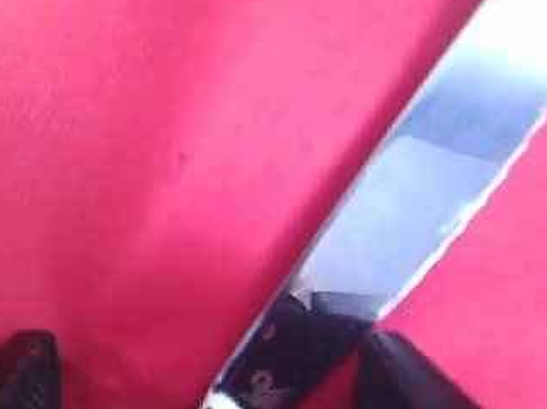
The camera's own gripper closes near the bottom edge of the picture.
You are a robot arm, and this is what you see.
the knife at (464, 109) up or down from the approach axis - up
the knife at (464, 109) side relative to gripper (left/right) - right
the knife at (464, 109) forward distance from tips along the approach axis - 1.4 centimetres
